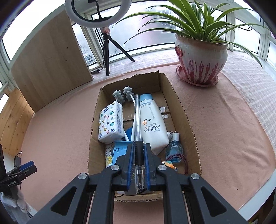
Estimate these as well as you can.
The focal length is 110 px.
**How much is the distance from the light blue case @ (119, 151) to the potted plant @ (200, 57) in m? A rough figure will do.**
roughly 0.27 m

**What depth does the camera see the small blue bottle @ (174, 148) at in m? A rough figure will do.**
The small blue bottle @ (174, 148) sits about 0.17 m away.

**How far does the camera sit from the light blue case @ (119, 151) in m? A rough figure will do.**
It's roughly 0.18 m from the lens.

